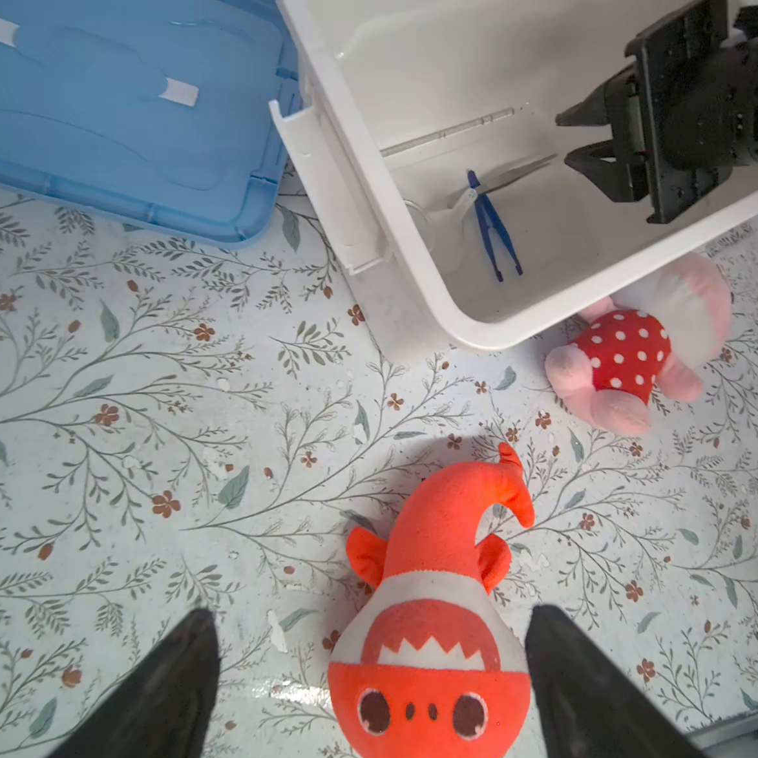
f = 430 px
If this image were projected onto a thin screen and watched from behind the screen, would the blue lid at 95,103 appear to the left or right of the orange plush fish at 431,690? right
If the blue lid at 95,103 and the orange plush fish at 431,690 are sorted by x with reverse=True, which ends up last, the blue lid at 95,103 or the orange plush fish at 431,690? the blue lid
